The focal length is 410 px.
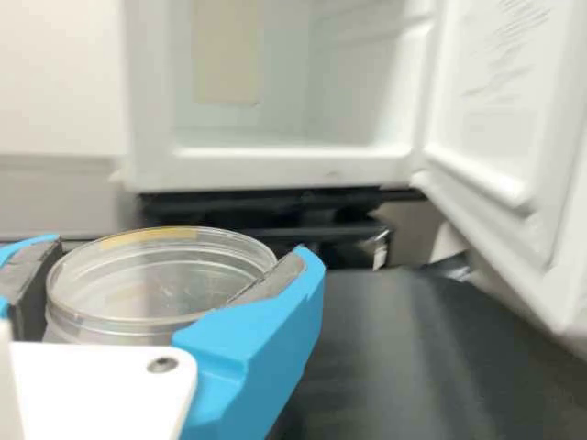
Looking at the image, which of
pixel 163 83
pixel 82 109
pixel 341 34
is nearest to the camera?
pixel 163 83

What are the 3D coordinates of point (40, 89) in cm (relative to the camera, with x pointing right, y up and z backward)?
(-47.0, 24.2, -77.4)

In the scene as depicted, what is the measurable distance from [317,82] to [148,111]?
38.0 cm

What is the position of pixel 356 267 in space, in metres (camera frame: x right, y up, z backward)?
(0.068, -0.051, -0.442)

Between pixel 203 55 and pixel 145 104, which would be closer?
pixel 145 104

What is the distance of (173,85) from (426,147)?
0.38 m

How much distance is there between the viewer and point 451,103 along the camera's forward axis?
40.5 centimetres

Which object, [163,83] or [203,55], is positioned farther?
[203,55]

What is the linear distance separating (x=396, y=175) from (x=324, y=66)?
0.27 meters

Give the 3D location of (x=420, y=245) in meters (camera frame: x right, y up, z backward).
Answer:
(0.155, -0.031, -0.503)

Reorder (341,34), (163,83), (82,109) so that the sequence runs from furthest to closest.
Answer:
(82,109)
(341,34)
(163,83)

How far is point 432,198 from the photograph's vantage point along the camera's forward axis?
0.44 m

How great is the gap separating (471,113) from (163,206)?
0.28 m

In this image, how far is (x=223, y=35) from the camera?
614 mm

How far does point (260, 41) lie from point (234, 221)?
35.7cm

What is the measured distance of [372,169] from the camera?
44.5 centimetres

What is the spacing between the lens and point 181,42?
1.956 ft

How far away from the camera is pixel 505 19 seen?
311 millimetres

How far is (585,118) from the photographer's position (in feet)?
0.68

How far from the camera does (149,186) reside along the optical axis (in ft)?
1.17

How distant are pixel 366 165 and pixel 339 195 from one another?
0.140ft

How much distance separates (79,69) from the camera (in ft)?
2.56

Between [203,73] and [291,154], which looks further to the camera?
[203,73]
